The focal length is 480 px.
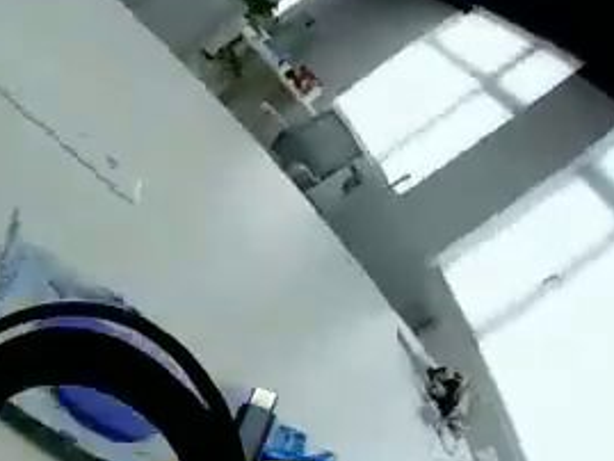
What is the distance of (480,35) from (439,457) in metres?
3.96

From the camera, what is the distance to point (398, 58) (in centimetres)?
447.9

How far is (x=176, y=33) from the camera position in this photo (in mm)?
1410

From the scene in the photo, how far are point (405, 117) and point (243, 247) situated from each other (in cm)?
352.6

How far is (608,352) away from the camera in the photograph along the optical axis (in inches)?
76.21

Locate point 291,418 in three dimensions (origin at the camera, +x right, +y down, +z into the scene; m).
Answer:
(-0.012, 0.196, 0.477)

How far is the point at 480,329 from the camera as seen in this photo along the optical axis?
2416 mm

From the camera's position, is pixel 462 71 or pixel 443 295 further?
pixel 462 71

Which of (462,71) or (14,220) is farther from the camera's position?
(462,71)

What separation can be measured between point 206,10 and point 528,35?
10.709ft

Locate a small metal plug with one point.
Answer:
(259, 411)

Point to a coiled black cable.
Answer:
(62, 439)

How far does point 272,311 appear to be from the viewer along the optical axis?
0.60m

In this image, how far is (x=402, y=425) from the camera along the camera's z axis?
0.88 meters

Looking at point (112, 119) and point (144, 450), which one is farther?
point (112, 119)

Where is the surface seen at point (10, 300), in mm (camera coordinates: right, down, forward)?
(-159, 37, 223)

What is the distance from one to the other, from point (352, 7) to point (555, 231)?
14.308 ft

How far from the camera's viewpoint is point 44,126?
0.37 meters

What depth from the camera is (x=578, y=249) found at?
2.34 m
